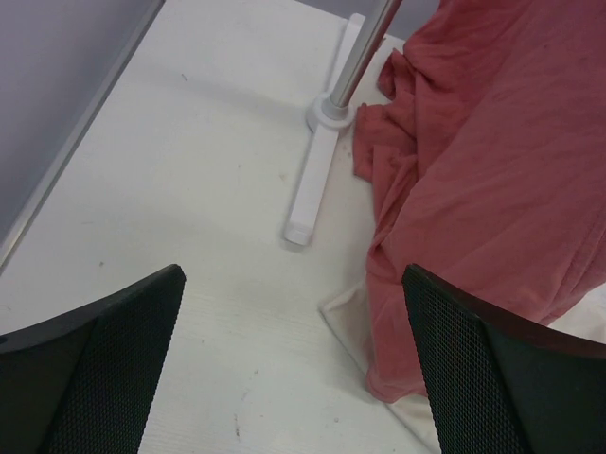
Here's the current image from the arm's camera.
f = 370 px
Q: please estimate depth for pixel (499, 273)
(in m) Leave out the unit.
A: 0.236
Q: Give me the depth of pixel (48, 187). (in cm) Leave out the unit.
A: 39.5
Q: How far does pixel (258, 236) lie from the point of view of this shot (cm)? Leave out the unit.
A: 41.8
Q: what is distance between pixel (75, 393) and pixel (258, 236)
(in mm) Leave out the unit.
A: 339
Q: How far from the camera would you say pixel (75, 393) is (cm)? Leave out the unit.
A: 8.0
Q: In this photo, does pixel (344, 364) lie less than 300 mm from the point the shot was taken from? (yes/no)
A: no
